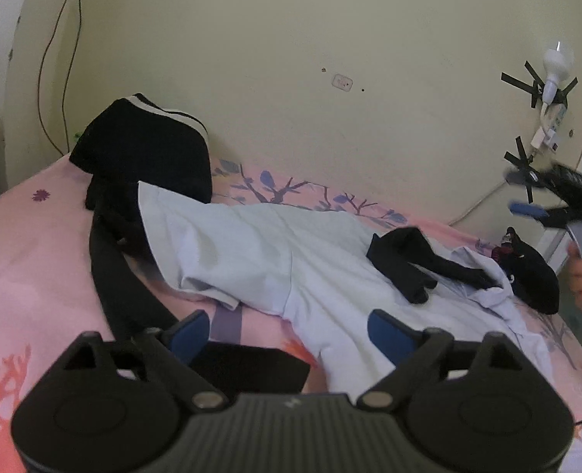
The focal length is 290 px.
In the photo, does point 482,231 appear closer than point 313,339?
No

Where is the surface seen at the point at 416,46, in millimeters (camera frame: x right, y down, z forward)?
(232, -358, 409)

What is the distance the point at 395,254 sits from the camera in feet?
1.164

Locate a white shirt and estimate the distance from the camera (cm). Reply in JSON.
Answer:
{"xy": [269, 259], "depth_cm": 26.9}

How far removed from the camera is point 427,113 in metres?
0.479

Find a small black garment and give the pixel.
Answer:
[408,255]

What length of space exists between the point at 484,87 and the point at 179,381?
2.216ft

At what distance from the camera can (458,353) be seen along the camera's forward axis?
0.078 meters

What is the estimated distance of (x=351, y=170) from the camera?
54.0 centimetres

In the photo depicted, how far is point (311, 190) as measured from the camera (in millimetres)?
547

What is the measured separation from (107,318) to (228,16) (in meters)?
0.485

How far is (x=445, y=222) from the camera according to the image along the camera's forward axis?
0.608m

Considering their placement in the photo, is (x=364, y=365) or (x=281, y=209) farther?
(x=281, y=209)

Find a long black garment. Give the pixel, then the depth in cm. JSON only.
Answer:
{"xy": [119, 282], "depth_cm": 17.8}

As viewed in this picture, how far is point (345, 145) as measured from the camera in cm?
51.4

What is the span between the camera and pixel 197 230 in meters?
0.257

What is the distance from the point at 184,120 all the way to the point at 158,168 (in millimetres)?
120

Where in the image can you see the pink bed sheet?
[26,228]

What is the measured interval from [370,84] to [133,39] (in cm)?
44.9

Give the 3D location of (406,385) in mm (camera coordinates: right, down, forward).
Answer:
(30, 38, 63)

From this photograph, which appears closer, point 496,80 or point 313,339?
point 313,339
